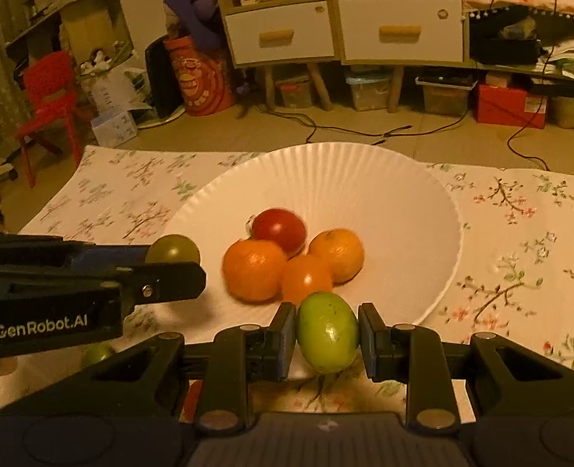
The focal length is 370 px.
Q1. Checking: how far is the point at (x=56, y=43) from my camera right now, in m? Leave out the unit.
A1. 1.428

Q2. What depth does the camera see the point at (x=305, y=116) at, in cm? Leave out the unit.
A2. 122.8

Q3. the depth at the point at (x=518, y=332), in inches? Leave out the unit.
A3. 7.2

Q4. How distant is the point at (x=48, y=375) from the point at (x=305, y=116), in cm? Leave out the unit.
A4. 114.5

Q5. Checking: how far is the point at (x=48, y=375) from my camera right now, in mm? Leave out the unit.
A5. 241

